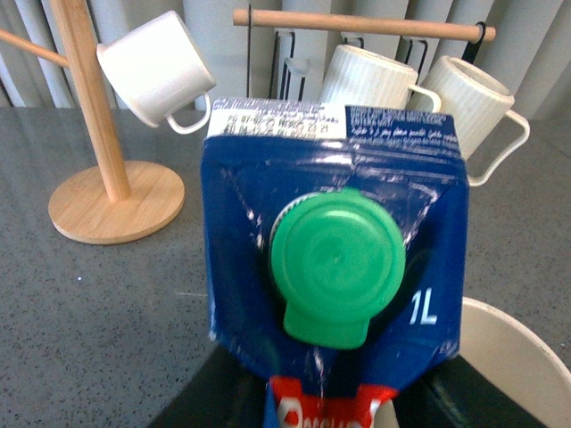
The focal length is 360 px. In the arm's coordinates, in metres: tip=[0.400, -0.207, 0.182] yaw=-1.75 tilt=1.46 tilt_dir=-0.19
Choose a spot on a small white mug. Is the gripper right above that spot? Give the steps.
Small white mug: pixel (155, 69)
Spot straight below the gripper: (316, 294)
Error right in the image ~ -0.109 m
Error up in the image ~ 0.215 m
Image right, in the arm's axes = (cos(yaw), sin(yaw)) = (cos(-1.75), sin(-1.75)) = (-0.178, -0.984)
Image up, in the arm's axes = (-sin(yaw), cos(yaw)) = (0.984, -0.178)
Move = error right * image right + error up * image up = -0.109 * (-0.178, -0.984) + 0.215 * (0.984, -0.178) = (0.231, 0.069) m
Goal = tip + move = (0.400, -0.207) + (0.231, 0.069) = (0.631, -0.138) m
Length of the move = sqrt(0.231**2 + 0.069**2) = 0.241 m
Lined up (within 0.02 m)? 0.241 >= 0.02, so no
